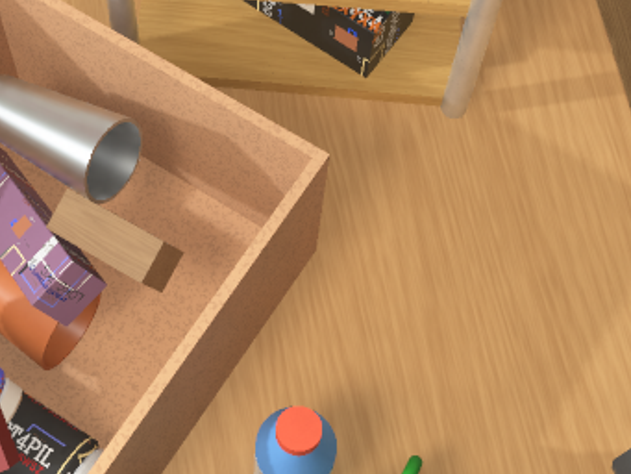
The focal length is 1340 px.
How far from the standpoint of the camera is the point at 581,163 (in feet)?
3.679

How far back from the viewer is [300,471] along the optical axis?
2.917 ft

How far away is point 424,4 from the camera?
0.999 meters

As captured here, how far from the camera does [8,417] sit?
89.1cm

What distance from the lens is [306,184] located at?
0.913m

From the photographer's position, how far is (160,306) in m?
1.049

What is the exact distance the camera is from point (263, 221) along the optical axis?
106.7 centimetres

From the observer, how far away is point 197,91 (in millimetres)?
938

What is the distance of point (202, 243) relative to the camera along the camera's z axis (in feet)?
3.518
